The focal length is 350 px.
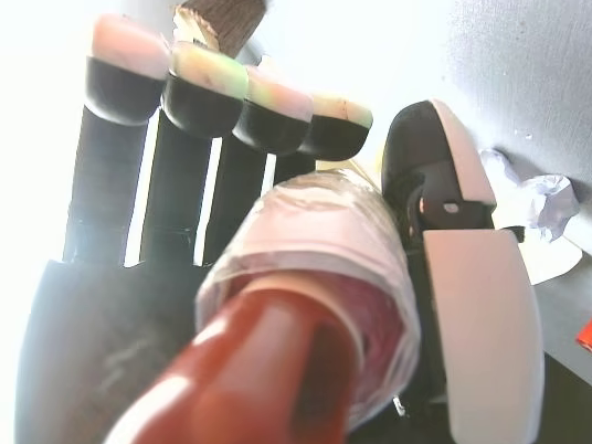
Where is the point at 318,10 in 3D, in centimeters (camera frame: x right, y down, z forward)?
(1.5, -14.4, 24.5)

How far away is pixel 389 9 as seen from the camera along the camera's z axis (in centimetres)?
19.6

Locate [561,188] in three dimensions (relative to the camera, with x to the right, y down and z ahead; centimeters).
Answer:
(15.3, -2.0, 20.5)

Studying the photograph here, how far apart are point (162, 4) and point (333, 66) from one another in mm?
167

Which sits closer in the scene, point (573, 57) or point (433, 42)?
point (573, 57)

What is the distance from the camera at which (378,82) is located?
0.27m

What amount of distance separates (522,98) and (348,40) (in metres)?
0.12

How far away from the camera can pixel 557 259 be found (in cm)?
27.8

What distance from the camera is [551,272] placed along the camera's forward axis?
0.984ft

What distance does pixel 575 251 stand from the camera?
0.26 meters

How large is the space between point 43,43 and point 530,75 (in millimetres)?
339

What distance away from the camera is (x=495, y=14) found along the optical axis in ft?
0.50

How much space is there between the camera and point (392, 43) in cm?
21.8

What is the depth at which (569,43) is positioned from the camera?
0.14 metres

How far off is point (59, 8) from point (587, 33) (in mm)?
343

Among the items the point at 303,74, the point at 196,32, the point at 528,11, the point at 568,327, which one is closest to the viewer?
the point at 528,11

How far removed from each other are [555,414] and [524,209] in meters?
0.63

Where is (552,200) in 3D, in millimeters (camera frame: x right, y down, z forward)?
(150, -13, 207)

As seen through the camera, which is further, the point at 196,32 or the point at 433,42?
the point at 196,32

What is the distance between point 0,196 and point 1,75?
0.10 metres

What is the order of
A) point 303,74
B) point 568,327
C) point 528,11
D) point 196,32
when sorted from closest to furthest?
point 528,11 → point 196,32 → point 303,74 → point 568,327

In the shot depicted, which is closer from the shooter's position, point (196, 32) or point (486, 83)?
point (486, 83)

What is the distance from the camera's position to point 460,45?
18.1 centimetres
